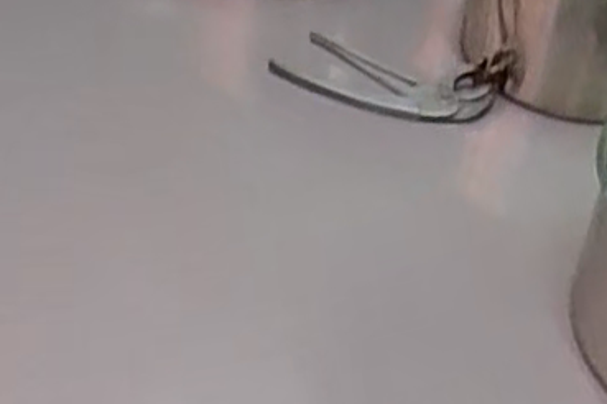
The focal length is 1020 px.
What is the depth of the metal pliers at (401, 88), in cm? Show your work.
Edges: (267, 67), (502, 90)
Real size across the line of sight: about 18.6 cm
Apparent size = sqrt((502 - 267)^2 + (90 - 67)^2) = 236 px
Depth = focal length * real size / apparent size = 1020 * 18.6 / 236 = 80.4 cm
